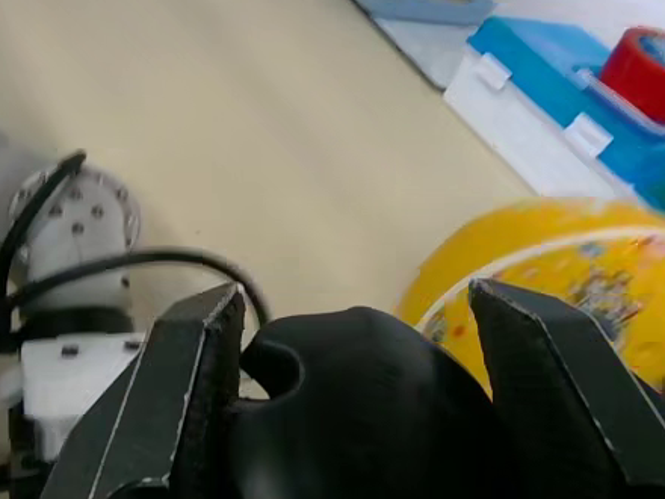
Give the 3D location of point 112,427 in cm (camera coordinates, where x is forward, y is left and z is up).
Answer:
(6.2, 2.4, -1.9)

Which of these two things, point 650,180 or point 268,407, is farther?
point 650,180

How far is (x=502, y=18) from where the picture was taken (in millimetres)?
624

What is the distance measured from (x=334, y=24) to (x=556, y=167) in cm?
33.0

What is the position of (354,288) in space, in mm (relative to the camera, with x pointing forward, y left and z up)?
(421, -15, -27)

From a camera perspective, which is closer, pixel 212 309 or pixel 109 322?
pixel 212 309

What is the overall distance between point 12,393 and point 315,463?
0.204m

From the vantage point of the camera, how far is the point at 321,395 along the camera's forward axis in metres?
0.075

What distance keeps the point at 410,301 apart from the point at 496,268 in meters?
0.049

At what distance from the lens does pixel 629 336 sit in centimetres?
23.0

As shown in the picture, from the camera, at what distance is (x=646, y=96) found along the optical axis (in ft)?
1.911

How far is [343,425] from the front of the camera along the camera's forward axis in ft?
0.239

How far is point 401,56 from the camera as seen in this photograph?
0.737 meters

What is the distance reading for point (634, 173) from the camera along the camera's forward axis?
0.536m

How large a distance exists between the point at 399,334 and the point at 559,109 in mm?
550

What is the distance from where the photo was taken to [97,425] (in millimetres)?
62

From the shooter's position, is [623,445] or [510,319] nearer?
[623,445]
